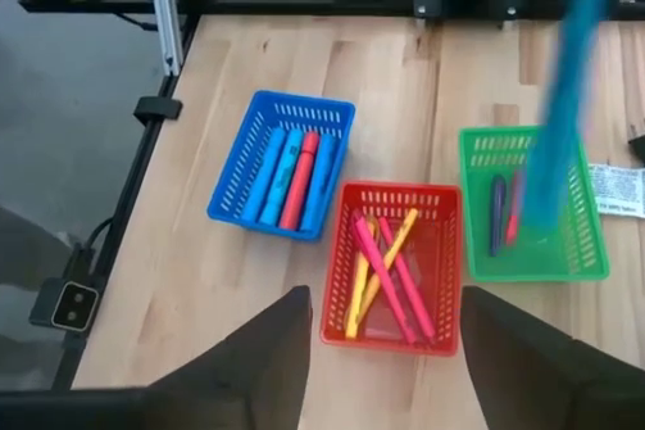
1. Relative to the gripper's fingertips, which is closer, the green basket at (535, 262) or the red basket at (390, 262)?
the red basket
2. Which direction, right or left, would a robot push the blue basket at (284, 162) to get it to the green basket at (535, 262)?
right
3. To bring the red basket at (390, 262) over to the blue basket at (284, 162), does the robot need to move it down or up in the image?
up
